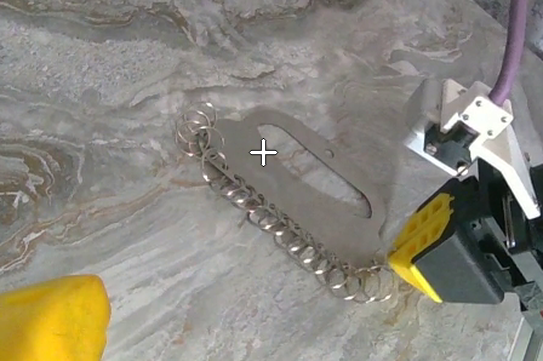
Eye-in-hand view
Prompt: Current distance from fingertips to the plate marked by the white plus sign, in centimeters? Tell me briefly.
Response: Approximately 24.7 centimetres.

